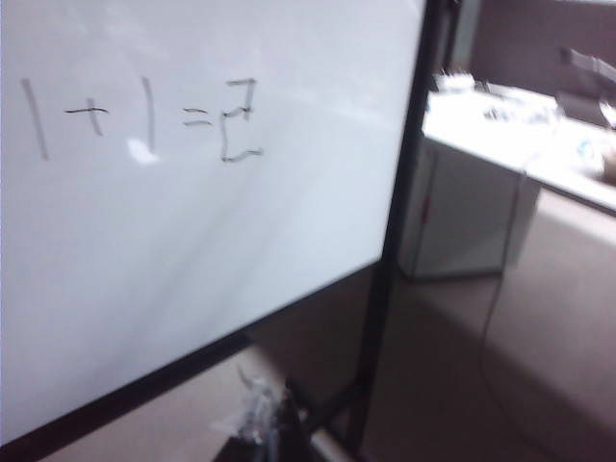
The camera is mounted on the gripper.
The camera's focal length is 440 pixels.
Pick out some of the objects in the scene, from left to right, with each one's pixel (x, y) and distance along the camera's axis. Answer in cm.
1. whiteboard: [176, 176], 46.1 cm
2. white cabinet: [458, 218], 178.2 cm
3. white desk: [548, 152], 115.6 cm

